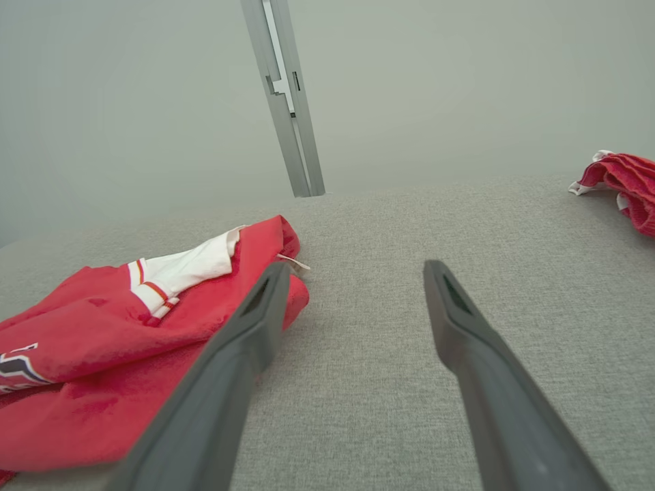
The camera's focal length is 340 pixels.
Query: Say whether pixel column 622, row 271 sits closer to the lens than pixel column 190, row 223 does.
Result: Yes.
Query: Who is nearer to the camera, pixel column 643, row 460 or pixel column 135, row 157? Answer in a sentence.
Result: Weighing pixel column 643, row 460 against pixel column 135, row 157 for camera distance, the nearer is pixel column 643, row 460.
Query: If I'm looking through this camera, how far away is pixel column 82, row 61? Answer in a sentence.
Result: The distance between the lens and pixel column 82, row 61 is 69.0 cm.
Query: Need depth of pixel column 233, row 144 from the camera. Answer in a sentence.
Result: The camera is separated from pixel column 233, row 144 by 74.6 cm.
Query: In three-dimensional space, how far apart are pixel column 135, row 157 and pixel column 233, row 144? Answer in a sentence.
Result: Measured point to point, pixel column 135, row 157 and pixel column 233, row 144 are 24.7 cm apart.
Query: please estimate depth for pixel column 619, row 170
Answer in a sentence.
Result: Pixel column 619, row 170 appears at a camera distance of 27.6 cm.
